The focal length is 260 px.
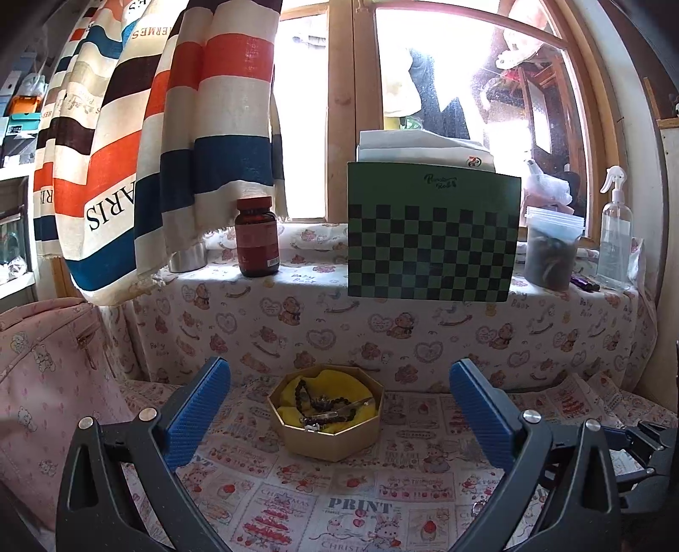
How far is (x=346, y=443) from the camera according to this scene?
8.27 inches

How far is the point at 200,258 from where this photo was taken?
0.382 m

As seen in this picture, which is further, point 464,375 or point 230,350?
point 230,350

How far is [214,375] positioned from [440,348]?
27.2 cm

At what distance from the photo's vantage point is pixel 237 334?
0.333 m

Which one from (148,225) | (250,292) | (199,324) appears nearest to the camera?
(148,225)

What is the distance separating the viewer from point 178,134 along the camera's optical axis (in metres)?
0.209

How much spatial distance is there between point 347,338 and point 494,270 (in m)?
0.184

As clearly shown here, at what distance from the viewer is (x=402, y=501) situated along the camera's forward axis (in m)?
0.162

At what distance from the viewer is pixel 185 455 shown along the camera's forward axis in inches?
2.35

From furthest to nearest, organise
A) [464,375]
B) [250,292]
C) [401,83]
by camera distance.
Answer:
[401,83] > [250,292] > [464,375]

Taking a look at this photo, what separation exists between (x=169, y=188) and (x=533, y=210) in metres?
0.450

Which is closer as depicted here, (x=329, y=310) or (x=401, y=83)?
(x=329, y=310)

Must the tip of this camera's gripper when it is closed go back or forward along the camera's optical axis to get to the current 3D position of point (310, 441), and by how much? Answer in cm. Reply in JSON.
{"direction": "forward", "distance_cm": 7.9}

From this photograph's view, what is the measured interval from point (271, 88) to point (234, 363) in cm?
39.0

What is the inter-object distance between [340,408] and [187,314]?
0.834ft

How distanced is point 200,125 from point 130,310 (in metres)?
0.347

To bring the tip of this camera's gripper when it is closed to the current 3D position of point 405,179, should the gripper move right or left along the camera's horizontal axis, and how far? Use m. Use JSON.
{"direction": "right", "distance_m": 0.061}

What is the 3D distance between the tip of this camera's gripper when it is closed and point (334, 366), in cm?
20.0

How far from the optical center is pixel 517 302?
0.850ft

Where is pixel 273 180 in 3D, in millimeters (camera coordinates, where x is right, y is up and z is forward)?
(-86, 136, 319)

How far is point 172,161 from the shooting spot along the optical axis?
0.215m

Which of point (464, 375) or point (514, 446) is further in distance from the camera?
point (464, 375)

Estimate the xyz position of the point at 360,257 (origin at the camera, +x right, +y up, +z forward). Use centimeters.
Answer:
(2.2, 2.5, 24.9)

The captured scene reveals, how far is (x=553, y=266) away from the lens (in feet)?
0.849

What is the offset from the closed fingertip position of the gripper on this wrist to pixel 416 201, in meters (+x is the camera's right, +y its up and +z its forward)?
(0.071, 0.109, 0.091)

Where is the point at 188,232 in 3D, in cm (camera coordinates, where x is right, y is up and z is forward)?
(-16.9, 5.8, 25.6)
